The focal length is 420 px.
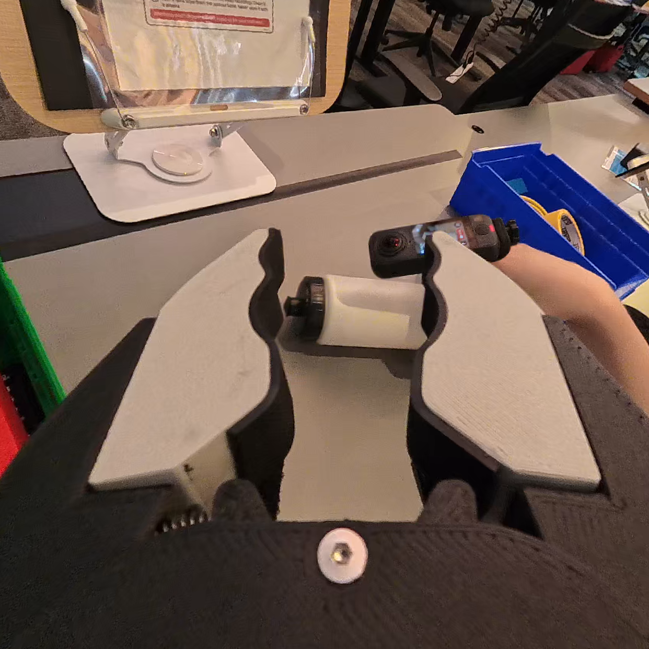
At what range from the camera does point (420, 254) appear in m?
0.348

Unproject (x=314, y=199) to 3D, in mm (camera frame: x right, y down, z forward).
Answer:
(-9, -189, 588)

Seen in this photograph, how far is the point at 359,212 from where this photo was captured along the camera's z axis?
0.602 meters

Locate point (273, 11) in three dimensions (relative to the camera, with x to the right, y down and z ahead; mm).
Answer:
(-50, -321, 386)

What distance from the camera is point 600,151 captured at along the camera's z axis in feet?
3.656

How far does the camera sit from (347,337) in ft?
1.393

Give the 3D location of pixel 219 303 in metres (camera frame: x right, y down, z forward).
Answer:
(-0.023, -0.006, 0.097)

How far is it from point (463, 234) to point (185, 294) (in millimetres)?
296

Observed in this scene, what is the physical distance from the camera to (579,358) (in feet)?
0.264

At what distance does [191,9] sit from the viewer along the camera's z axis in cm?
34.5

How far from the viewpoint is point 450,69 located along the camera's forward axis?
9.377 ft

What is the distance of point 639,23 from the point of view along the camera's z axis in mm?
3789

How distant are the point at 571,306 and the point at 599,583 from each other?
376 millimetres

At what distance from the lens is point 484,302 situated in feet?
0.307
